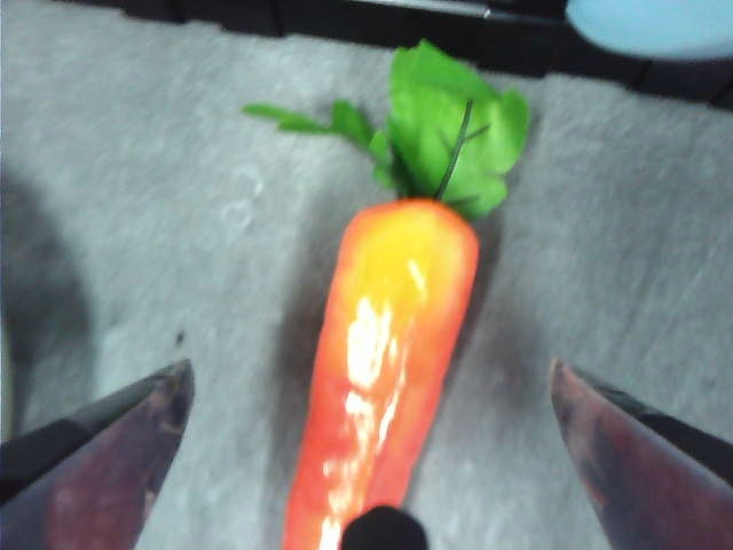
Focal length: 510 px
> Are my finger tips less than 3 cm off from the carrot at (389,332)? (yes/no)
yes
